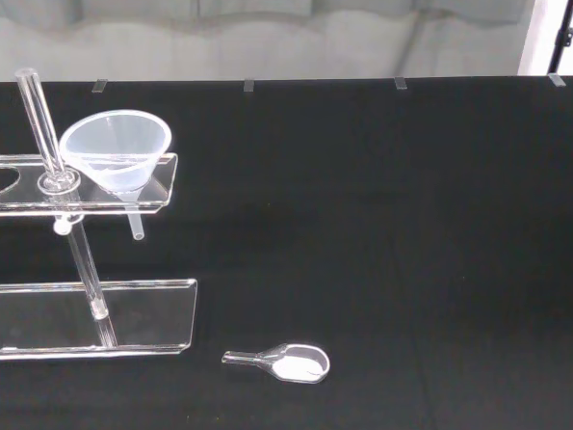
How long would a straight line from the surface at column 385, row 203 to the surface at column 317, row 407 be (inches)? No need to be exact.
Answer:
13 inches
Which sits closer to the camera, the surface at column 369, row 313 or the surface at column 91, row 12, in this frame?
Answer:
the surface at column 369, row 313
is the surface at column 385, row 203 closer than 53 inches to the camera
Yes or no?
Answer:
yes
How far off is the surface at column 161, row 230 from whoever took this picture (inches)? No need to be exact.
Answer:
29 inches
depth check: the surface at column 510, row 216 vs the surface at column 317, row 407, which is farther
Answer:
the surface at column 510, row 216
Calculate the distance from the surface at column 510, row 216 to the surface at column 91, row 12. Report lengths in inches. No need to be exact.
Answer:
39 inches
